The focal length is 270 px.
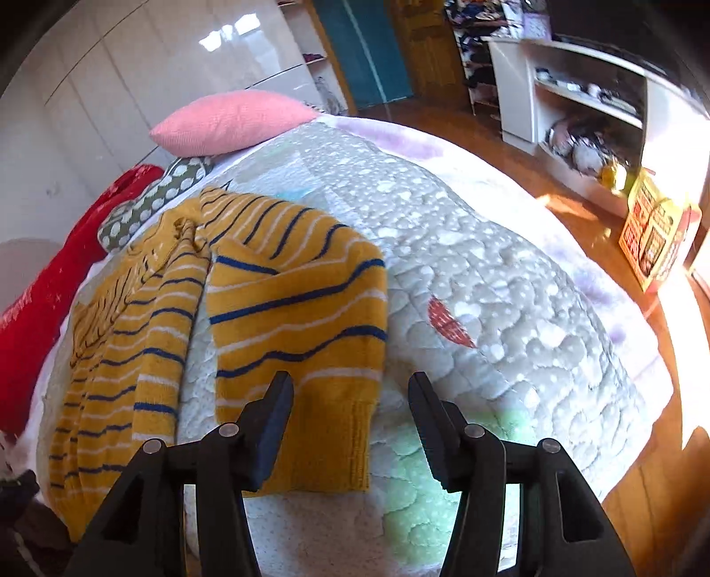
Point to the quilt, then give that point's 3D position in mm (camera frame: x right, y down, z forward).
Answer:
[510, 311], at (86, 3, 127)

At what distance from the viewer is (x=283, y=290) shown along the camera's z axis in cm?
17.2

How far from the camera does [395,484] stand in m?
0.100

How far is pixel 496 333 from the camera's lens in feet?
0.402

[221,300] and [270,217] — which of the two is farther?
[270,217]

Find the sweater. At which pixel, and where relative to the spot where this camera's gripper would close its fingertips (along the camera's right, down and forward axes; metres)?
(133, 337), offset (-0.240, -0.001, 0.102)

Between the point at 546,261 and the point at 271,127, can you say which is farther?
the point at 271,127

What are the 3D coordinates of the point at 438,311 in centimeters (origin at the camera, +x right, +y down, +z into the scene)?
(4.8, 0.3, 14.3)

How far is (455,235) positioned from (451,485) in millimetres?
161

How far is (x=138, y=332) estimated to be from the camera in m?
0.234

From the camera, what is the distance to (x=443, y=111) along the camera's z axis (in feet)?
5.963

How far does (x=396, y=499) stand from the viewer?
96 millimetres

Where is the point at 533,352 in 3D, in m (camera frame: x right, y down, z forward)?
(0.089, 0.022, 0.110)

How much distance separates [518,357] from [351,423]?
0.084 meters

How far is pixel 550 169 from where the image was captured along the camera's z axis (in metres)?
0.922

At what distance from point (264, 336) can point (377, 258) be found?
0.084m

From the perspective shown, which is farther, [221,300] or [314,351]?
[221,300]

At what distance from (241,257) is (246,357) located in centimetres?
7.2

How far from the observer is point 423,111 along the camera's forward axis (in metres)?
1.947

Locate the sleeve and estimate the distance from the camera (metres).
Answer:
(297, 337), 0.156 metres
